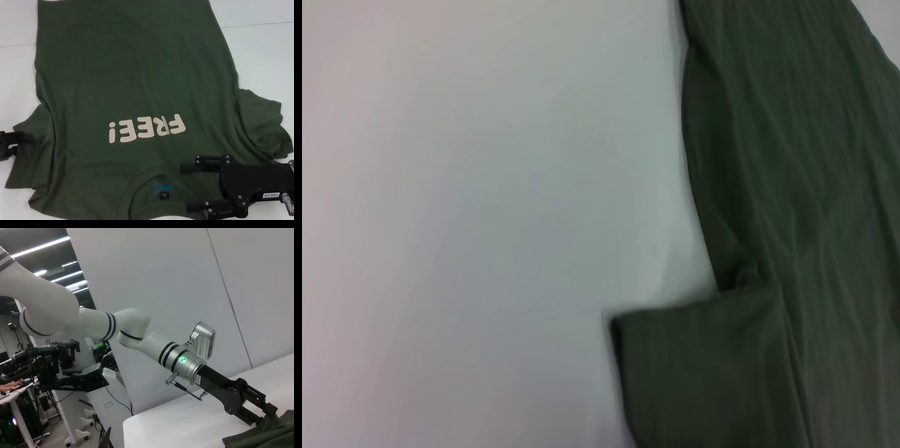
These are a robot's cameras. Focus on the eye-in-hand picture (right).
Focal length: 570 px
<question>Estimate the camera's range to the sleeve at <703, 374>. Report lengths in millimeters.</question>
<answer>Around 220 millimeters.</answer>
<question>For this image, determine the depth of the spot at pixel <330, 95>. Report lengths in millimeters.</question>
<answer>Around 143 millimeters.</answer>
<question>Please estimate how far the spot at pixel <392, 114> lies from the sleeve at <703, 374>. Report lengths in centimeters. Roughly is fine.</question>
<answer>Around 15 centimeters.</answer>
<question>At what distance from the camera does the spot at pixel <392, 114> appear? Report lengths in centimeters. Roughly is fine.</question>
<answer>Around 15 centimeters.</answer>
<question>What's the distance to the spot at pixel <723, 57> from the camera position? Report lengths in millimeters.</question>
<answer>Around 308 millimeters.</answer>
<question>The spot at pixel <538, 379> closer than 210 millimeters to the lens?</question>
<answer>Yes.</answer>
